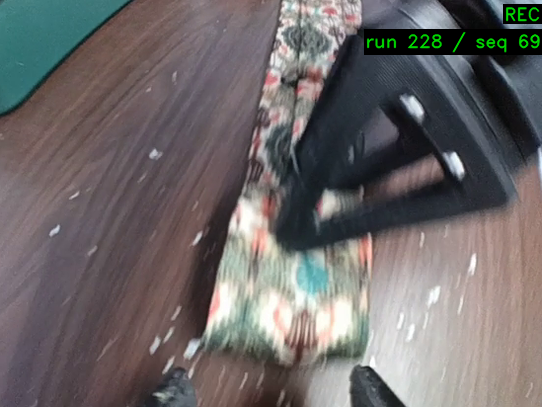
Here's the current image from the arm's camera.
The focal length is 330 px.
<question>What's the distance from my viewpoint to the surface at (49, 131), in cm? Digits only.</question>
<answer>17</answer>
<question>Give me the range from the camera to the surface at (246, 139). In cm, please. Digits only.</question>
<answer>18</answer>
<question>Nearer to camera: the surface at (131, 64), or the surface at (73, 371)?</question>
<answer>surface at (73, 371)</answer>
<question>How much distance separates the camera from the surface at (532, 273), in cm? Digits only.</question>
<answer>15</answer>
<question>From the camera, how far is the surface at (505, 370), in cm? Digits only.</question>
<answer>12</answer>
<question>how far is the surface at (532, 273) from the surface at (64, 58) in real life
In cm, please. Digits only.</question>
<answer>36</answer>
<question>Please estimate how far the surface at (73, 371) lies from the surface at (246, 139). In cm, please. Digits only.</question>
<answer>14</answer>
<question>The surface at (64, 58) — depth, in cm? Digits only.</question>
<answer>21</answer>
